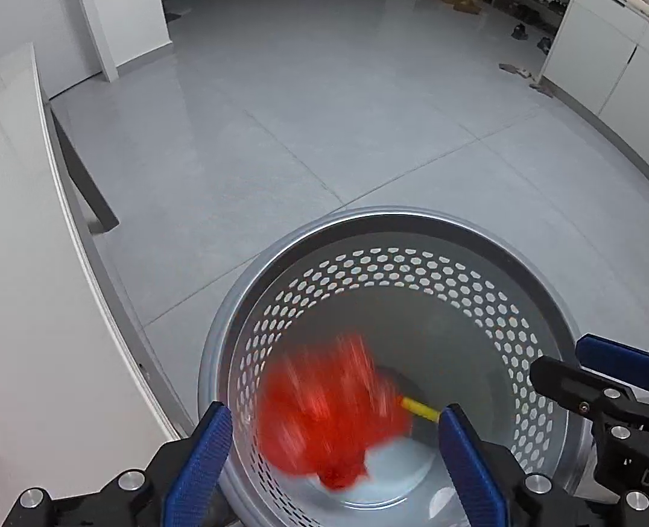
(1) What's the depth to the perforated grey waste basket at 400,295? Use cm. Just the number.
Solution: 33
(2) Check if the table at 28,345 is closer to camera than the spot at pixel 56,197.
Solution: yes
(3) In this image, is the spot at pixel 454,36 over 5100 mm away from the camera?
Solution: no
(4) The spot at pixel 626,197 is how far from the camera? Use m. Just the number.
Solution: 1.35
